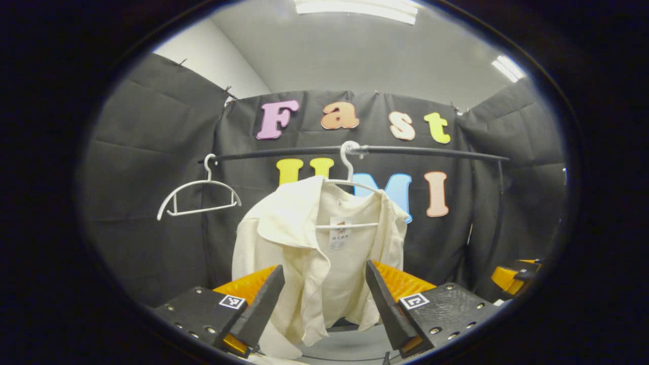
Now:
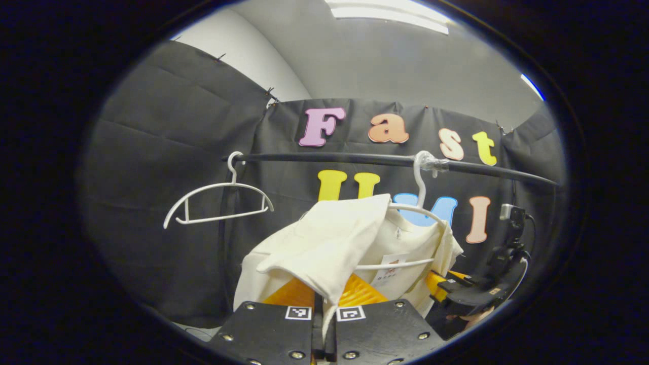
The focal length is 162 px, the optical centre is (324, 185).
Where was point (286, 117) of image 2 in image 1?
[243, 114]
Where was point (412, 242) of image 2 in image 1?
[354, 208]
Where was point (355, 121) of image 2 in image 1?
[309, 112]
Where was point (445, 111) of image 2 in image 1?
[396, 96]
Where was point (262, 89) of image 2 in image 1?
[220, 89]
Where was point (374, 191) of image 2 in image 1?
[329, 173]
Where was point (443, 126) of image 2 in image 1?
[394, 110]
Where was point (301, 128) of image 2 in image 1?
[258, 123]
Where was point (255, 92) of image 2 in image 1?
[213, 92]
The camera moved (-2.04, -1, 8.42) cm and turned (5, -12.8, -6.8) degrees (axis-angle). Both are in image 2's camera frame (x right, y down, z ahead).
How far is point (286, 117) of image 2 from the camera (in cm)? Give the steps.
In image 1: (243, 114)
Lens distortion: too large to triangulate
Estimated depth ~ 107.5 cm
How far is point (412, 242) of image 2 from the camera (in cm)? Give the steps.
In image 1: (354, 208)
Lens distortion: too large to triangulate
Estimated depth ~ 23.0 cm
